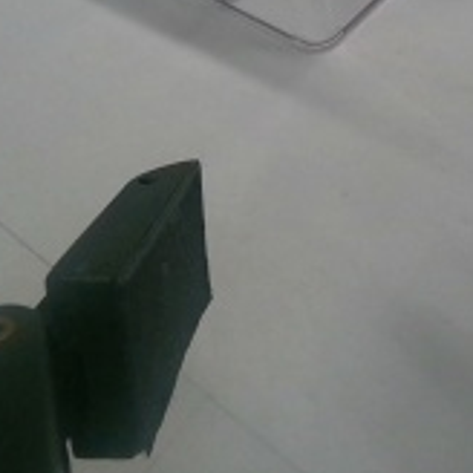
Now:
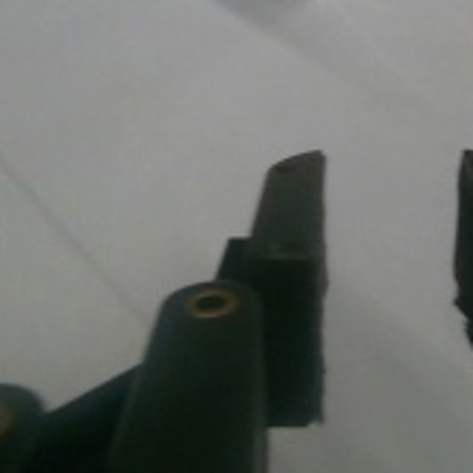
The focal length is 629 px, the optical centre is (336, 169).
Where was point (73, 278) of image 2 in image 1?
out of view
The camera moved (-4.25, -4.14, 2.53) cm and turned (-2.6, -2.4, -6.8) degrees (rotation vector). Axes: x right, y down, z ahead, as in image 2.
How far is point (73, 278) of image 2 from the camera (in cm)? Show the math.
Match in image 1: out of view, so can't triangulate
Estimated depth ≈ 16.1 cm
